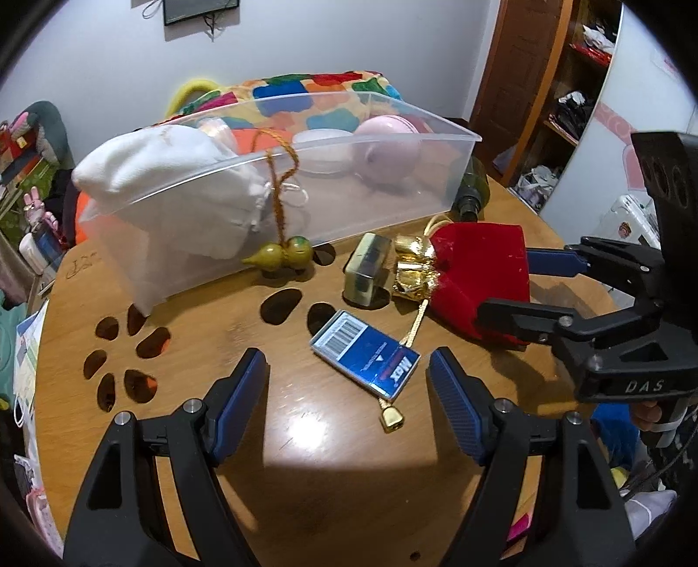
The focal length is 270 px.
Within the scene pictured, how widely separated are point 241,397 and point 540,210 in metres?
1.59

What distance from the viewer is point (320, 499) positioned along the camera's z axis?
0.09m

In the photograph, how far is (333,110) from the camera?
0.25 meters

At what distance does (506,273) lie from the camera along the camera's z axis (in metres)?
0.14

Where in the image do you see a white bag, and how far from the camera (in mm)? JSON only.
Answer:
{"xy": [175, 183], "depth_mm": 95}

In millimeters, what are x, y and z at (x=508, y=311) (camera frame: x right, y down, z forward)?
(78, 15, 113)

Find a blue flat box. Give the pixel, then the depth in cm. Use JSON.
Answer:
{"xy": [365, 359], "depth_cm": 12.1}

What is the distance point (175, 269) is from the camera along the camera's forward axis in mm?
131

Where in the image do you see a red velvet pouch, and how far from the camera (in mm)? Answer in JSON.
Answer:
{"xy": [482, 275], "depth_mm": 143}

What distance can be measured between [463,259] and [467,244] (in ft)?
0.03

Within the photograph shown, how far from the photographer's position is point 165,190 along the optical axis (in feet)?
0.31

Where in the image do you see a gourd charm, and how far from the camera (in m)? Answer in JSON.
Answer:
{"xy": [282, 253], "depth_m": 0.146}

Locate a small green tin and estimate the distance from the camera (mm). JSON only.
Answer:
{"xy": [367, 273], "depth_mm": 137}

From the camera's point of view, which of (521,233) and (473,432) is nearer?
(473,432)

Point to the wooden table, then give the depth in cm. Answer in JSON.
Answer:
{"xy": [306, 458], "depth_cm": 9.8}

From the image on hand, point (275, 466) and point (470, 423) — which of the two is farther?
point (275, 466)

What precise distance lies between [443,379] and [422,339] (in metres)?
0.04

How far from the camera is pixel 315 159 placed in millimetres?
125

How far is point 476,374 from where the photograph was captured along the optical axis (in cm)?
12.8

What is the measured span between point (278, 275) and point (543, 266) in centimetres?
17.9

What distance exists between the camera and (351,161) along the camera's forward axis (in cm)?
13.7

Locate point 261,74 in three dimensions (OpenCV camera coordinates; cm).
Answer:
(-51.7, -121.1, 116.0)

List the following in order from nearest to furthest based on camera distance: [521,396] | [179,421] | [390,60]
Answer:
[179,421]
[521,396]
[390,60]
